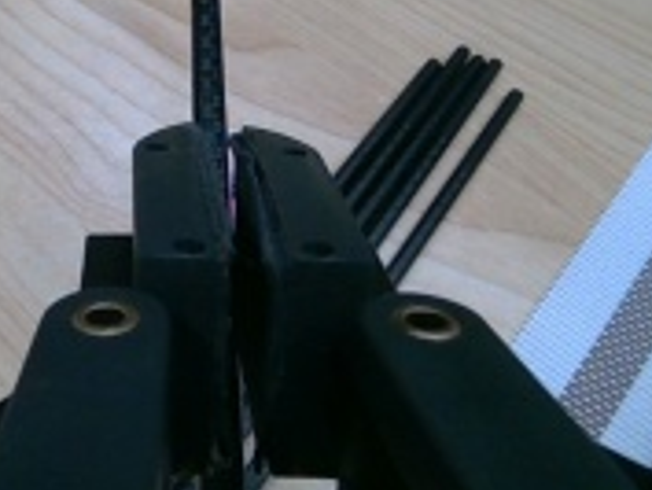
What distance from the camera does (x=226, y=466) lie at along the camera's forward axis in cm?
8.8

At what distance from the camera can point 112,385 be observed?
0.203ft

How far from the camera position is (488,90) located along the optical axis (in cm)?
24.1

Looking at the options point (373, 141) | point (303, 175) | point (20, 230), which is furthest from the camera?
point (373, 141)

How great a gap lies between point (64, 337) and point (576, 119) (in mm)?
202

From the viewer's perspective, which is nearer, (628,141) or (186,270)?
(186,270)

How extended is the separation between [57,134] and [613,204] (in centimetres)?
14.9

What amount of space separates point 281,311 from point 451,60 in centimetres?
17.5

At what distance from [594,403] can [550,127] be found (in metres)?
0.077

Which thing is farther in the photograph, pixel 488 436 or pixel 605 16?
pixel 605 16

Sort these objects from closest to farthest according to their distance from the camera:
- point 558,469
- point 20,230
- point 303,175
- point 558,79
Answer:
point 558,469, point 303,175, point 20,230, point 558,79

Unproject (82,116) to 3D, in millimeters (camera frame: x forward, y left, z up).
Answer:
(211, 67, 35)

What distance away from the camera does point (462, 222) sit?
218mm

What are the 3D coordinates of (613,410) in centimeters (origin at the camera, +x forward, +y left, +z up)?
(20.4, -6.3, -3.7)

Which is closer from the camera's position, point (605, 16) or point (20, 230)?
point (20, 230)

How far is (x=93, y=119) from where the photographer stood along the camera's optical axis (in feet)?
0.692

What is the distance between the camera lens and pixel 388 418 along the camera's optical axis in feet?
0.228

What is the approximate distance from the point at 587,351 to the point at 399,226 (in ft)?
0.169

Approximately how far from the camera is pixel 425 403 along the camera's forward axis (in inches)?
2.59

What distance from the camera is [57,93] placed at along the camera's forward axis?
0.696 ft

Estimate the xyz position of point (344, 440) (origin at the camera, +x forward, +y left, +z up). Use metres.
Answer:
(0.082, -0.001, -0.019)

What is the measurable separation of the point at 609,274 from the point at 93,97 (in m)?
0.141

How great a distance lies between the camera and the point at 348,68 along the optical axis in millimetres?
235
